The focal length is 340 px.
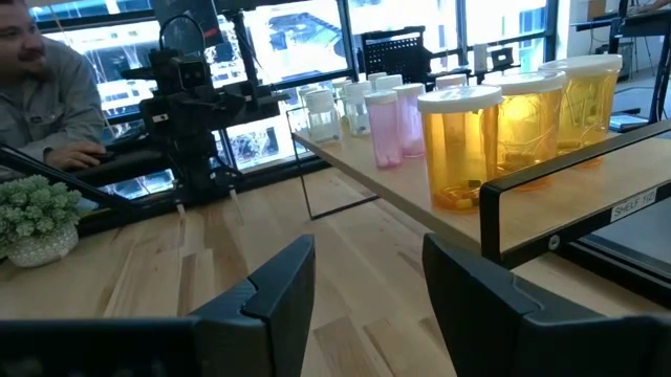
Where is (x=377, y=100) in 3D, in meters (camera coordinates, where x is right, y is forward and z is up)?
(0.027, 0.265, 0.070)

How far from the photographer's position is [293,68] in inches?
98.03

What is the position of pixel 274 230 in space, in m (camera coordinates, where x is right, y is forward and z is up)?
(-0.111, 0.547, -0.068)

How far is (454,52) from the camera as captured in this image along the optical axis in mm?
4583

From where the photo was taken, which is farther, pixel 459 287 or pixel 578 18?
pixel 578 18

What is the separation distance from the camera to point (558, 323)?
5.2 centimetres

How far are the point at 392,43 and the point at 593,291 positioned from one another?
247.1cm

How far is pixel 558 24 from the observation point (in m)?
4.032

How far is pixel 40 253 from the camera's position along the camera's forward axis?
1.759 ft

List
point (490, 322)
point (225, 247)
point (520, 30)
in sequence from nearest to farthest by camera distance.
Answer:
point (490, 322) → point (225, 247) → point (520, 30)

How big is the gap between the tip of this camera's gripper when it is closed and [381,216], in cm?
42.9

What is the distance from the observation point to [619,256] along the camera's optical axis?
349 millimetres

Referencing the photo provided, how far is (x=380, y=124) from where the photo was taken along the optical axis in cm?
27.8

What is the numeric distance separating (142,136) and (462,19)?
4.717m

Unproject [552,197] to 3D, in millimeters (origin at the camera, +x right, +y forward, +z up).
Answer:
(123, 198, -5)

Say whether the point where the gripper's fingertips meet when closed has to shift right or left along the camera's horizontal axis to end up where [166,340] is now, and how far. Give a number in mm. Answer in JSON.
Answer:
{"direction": "left", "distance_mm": 29}

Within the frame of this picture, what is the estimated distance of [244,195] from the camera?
72.4 centimetres

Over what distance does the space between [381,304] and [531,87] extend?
24.8 cm

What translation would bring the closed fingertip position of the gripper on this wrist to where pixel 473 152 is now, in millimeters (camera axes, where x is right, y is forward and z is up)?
(63, 81, 39)

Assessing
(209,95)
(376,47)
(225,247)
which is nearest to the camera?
(225,247)

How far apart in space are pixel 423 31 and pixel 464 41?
2343 millimetres

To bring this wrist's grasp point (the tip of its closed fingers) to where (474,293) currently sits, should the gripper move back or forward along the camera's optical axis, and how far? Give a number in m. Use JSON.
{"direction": "back", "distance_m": 0.036}

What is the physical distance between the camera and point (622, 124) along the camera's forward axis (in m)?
2.783

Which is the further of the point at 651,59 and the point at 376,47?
the point at 651,59

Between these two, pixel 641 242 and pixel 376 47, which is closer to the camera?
pixel 641 242

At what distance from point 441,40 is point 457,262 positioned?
499.9cm

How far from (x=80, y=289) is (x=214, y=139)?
0.353 meters
